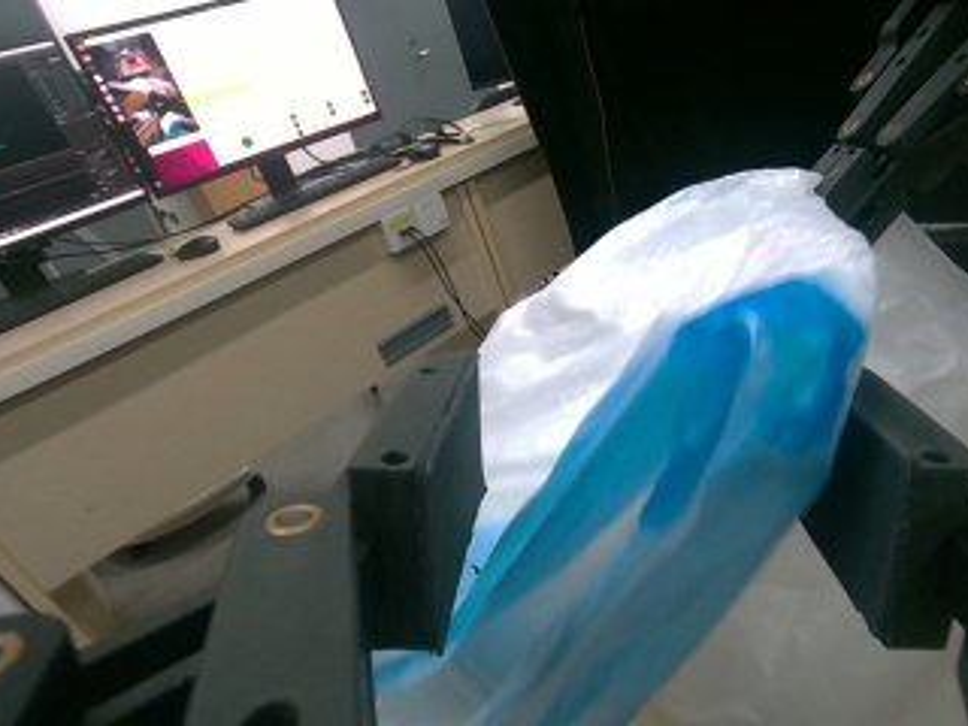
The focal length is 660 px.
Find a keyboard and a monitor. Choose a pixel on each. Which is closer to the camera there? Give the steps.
Keyboard: pixel (13, 310), depth ≈ 132.2 cm
Monitor: pixel (225, 83), depth ≈ 153.7 cm
Depths: 132.2 < 153.7
Answer: keyboard
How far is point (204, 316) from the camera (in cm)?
129.0
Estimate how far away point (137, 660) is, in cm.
6.6
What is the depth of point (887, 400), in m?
0.092
